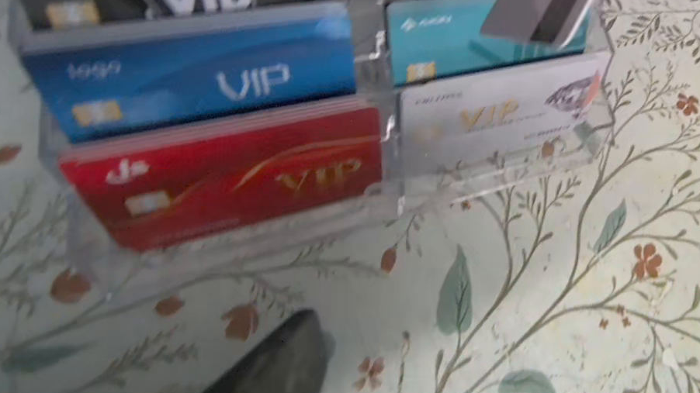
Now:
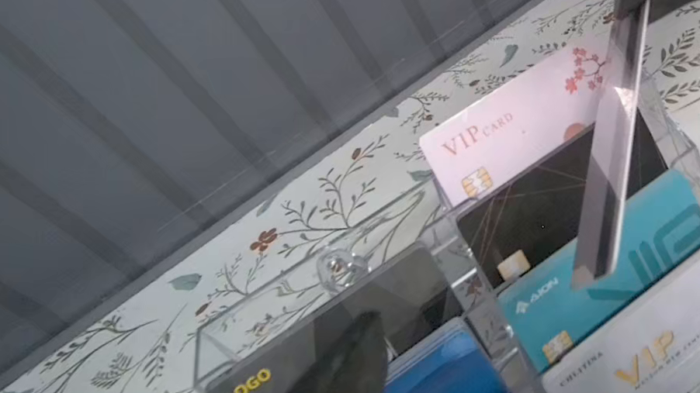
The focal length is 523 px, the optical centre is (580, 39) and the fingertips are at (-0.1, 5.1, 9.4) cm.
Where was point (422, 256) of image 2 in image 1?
out of view
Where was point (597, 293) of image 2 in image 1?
[475, 47]
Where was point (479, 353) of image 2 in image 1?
[348, 42]
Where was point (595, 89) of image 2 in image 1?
out of view
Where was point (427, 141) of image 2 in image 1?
out of view
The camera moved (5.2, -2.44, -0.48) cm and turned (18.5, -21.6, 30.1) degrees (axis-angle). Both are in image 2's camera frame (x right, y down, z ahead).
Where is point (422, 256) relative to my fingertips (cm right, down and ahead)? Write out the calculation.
Match in image 1: out of view, so can't triangulate
Estimated depth ≈ 20.0 cm
Right of the camera ≈ -6.0 cm
Down from the camera ≈ 7.8 cm
From the fingertips = (right, down, depth) - fingertips = (-6.0, 7.8, 20.0) - (-0.1, 5.1, 9.4) = (-5.9, 2.7, 10.6) cm
Between the fingers? no
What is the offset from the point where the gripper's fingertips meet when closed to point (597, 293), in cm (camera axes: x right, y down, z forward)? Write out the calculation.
Match in image 1: (475, 47)
Lens distortion: small
Corrected for the turn = (475, 47) rotated by (-18.5, 21.6, -30.1) degrees = (733, 220)
Disparity in x = 733 - 597 = 136 px
Pixels from centre = 733 - 580 = 153 px
Depth = (focal length * move right - pixels from centre * move ahead) / disparity = (523 * 5.2 - 153 * (-0.48)) / 136 = (2719.6 - (-73.44)) / 136 = 2793.04 / 136 = 20.5 cm
Right of the camera ≈ 0.7 cm
Down from the camera ≈ 9.3 cm
From the fingertips = (right, down, depth) - fingertips = (0.7, 9.3, 20.5) - (-0.1, 5.1, 9.4) = (0.8, 4.2, 11.1) cm
Between the fingers? no
